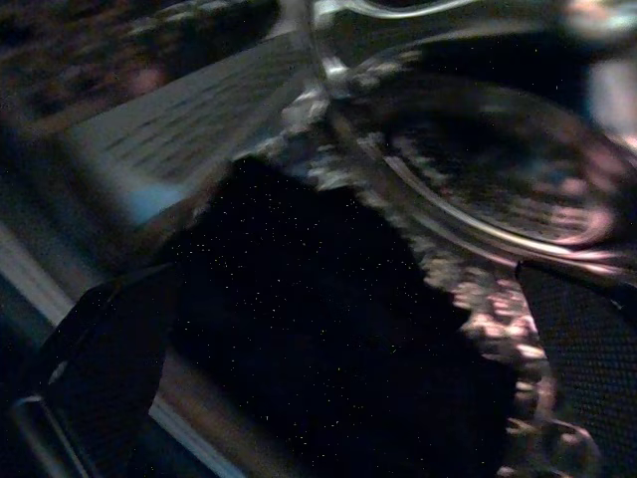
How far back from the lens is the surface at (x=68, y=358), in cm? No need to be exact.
It's 6 centimetres away.

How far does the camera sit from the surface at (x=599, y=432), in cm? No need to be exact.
Close to 7 centimetres.

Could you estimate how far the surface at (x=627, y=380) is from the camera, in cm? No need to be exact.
Looks like 7 centimetres.

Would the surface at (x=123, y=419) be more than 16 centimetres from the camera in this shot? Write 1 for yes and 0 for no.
0

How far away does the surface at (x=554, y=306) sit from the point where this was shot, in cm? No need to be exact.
Maybe 9 centimetres.

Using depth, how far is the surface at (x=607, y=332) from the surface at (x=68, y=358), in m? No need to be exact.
About 0.10 metres.

